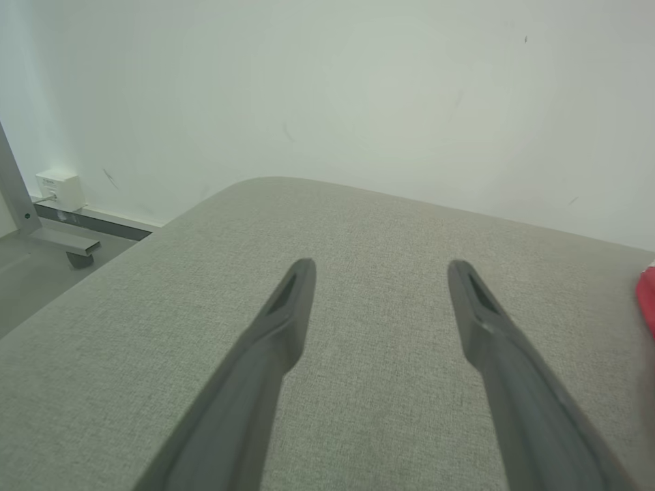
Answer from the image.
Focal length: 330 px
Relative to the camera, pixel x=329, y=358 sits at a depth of 23.4 cm.
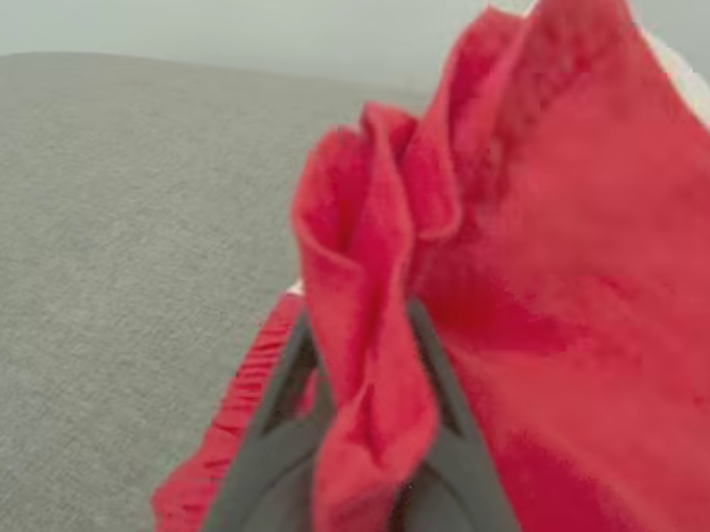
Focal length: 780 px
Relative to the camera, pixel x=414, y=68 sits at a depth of 57.9 cm.
